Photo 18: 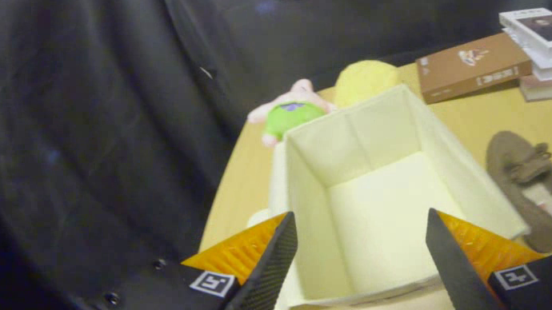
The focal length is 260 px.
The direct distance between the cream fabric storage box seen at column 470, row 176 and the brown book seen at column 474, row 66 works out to 0.399 m.
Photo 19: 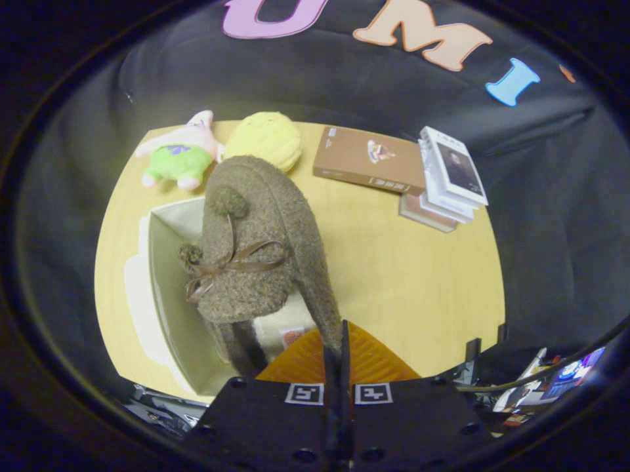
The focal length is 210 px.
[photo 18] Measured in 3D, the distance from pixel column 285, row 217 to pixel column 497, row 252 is 0.110 m.
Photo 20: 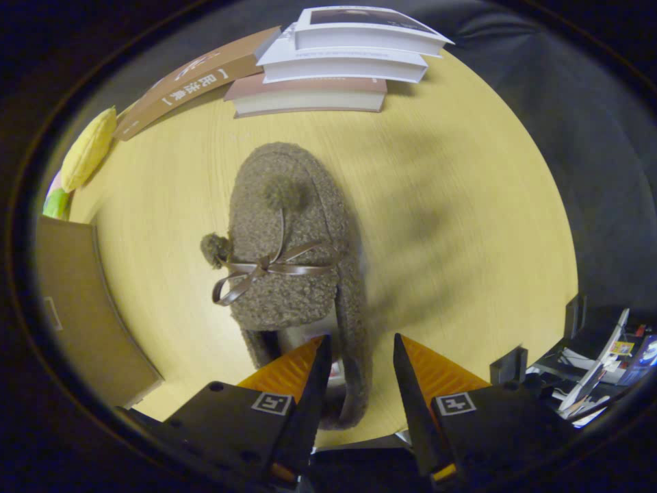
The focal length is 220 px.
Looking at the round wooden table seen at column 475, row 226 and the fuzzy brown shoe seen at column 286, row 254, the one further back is the round wooden table.
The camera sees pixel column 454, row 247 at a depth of 0.190 m.
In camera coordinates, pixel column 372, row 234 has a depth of 0.192 m.
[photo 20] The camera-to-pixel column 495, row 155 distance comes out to 0.195 m.
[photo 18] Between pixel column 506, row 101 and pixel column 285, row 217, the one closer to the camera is pixel column 285, row 217.
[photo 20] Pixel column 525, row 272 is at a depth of 0.185 m.
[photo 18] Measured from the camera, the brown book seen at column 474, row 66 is 0.400 m away.
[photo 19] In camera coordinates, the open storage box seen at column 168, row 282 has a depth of 0.224 m.
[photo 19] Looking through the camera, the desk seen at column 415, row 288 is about 0.427 m away.
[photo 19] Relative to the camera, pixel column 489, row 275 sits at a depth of 0.478 m.
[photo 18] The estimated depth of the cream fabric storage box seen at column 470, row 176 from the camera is 0.186 m.
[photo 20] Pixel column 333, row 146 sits 0.199 m from the camera.
